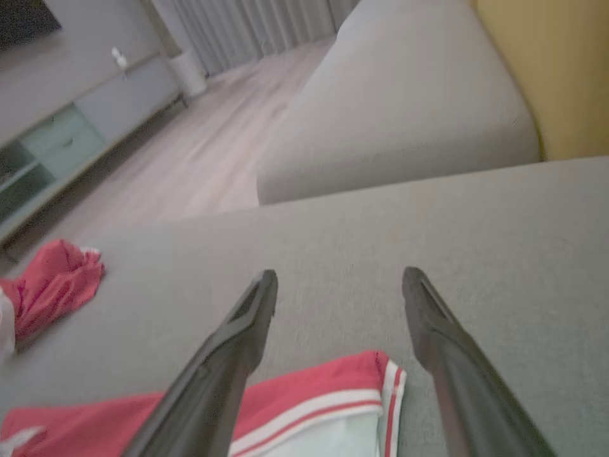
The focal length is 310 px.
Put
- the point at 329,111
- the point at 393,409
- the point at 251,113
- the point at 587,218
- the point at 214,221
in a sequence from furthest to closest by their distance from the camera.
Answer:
the point at 251,113 > the point at 329,111 > the point at 214,221 > the point at 587,218 > the point at 393,409

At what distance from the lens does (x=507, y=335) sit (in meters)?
0.21

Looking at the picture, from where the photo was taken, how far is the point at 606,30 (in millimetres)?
339

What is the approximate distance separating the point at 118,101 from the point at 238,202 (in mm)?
1729

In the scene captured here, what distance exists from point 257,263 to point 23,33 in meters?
2.86

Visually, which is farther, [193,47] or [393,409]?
[193,47]

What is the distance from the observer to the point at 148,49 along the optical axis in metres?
3.25

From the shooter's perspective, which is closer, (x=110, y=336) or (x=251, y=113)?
(x=110, y=336)

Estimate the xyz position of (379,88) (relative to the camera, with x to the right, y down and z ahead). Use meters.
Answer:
(0.172, -0.320, 0.729)

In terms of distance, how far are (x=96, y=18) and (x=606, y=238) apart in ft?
11.95

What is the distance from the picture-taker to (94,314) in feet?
1.45

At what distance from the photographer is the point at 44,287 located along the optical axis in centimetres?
47.7

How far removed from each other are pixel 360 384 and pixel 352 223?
209mm

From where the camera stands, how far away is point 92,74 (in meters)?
2.71

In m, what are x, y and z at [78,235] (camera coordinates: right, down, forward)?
(-1.192, 0.039, 1.758)

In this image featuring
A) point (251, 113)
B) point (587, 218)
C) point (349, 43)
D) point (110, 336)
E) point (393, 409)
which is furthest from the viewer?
point (251, 113)

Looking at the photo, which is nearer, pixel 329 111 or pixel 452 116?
pixel 452 116

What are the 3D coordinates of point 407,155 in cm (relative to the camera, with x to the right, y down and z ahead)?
(18.9, -13.3, 56.9)

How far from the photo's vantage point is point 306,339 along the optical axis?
277 millimetres

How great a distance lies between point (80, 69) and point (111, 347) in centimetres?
302.8

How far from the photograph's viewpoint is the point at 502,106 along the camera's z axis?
1.770 ft

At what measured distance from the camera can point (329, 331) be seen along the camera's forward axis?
275mm

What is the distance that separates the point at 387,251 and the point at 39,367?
0.46 m
